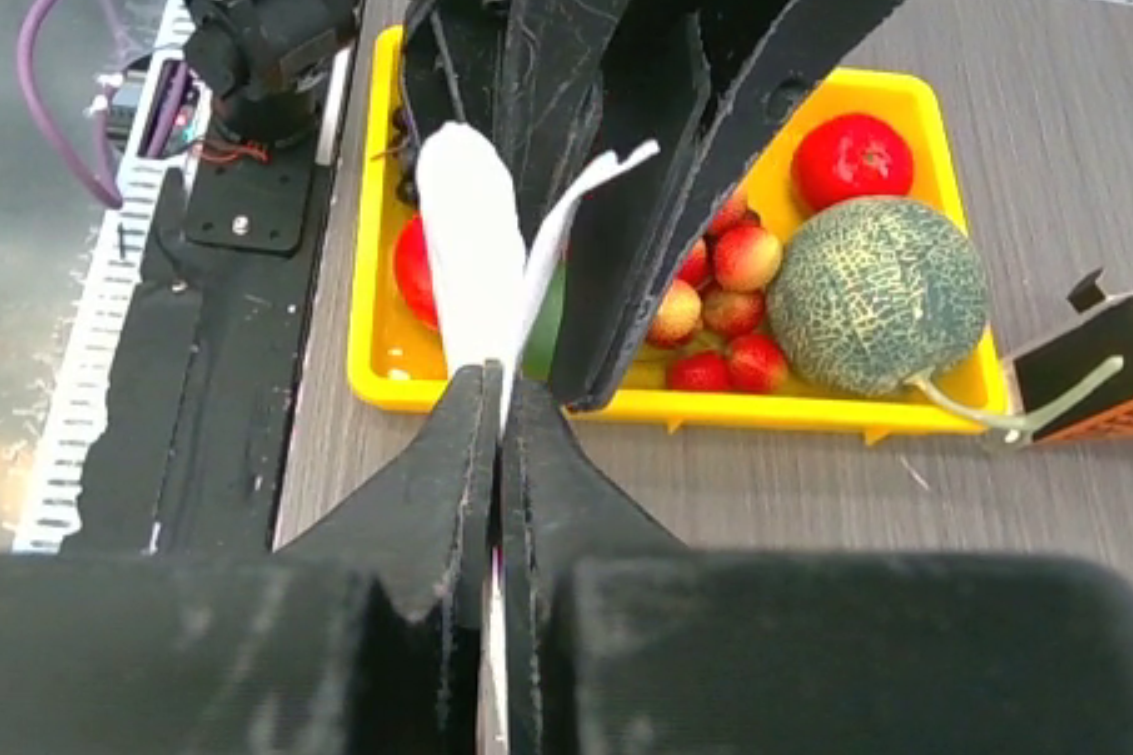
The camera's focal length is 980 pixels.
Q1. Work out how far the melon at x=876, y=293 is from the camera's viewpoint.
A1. It's roughly 20.2 in from the lens.

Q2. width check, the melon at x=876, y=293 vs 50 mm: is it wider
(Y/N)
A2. Y

